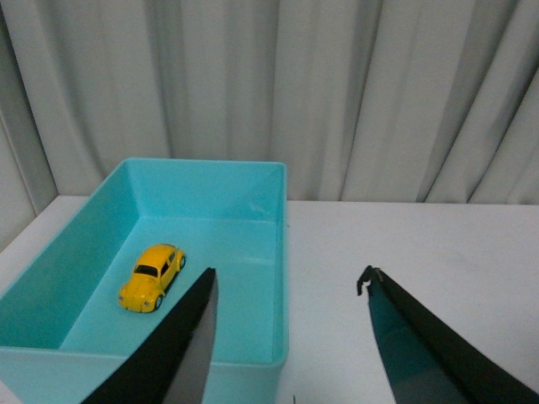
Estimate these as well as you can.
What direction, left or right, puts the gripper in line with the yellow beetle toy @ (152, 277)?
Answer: Left
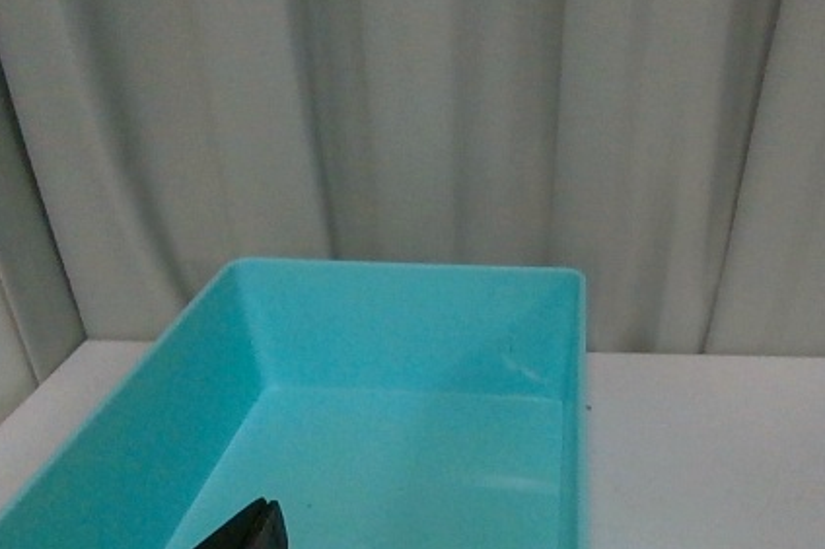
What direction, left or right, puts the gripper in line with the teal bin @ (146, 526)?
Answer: Left
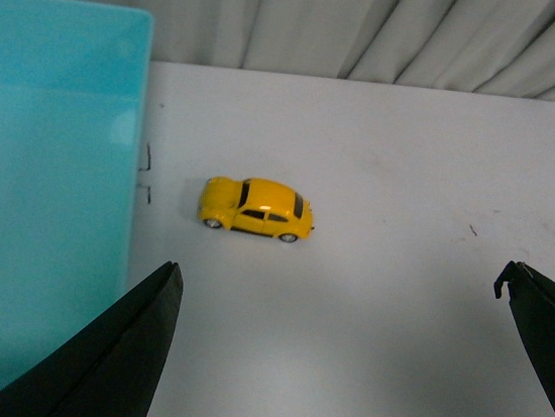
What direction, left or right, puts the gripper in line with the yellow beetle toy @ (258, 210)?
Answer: Left
